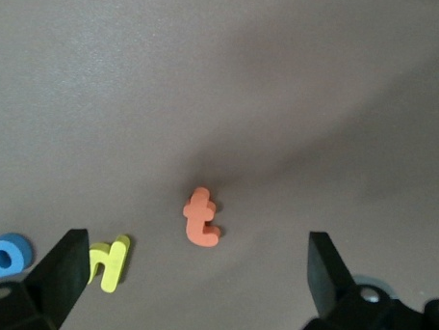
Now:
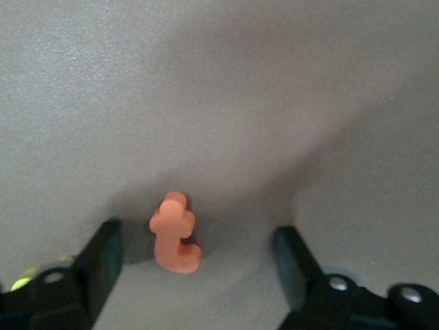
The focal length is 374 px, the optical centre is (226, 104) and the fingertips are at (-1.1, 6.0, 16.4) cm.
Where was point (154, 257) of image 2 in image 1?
[185, 233]
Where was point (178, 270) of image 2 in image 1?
[203, 244]
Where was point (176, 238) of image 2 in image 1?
[202, 221]
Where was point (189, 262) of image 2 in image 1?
[211, 239]
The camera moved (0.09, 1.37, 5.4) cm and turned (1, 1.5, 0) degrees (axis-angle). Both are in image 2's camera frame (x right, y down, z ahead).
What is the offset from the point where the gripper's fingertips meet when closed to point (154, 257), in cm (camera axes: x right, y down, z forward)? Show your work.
Same point in image 1: (185, 233)
Lens distortion: small
Without the rotation = (185, 233) rotated by (-1, -1.5, 0) degrees = (175, 241)
Disparity in x = 175 - 154 = 21 px
Pixels from centre = 175 - 226 = -51 px
Depth = (focal length * move right - pixels from centre * move ahead) / disparity = (374 * 0.09 - (-51) * 5.4) / 21 = (33.66 - (-275.4)) / 21 = 309.06 / 21 = 14.7 cm
Right of the camera = (x - centre x) * depth / focal length = (154 - 226) * 14.7 / 374 = -2.8 cm
Down from the camera = (y - centre y) * depth / focal length = (257 - 104) * 14.7 / 374 = 6.0 cm
Offset = (right, down, depth) - fingertips = (-2.8, 6.0, 14.7) - (-1.1, 6.0, 16.4) = (-1.7, 0.0, -1.7) cm
Between the fingers? yes
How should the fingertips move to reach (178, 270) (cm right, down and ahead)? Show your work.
Same point in image 1: (203, 244)
Lens distortion: small, but the parallax is too slight for a reliable depth
Estimated depth ~ 14.4 cm
Right of the camera = (x - centre x) * depth / focal length = (178 - 226) * 14.4 / 374 = -1.8 cm
Down from the camera = (y - centre y) * depth / focal length = (270 - 104) * 14.4 / 374 = 6.4 cm
Offset = (right, down, depth) - fingertips = (-1.8, 6.4, 14.4) - (-1.1, 6.0, 16.4) = (-0.7, 0.4, -2.0) cm
Between the fingers? yes
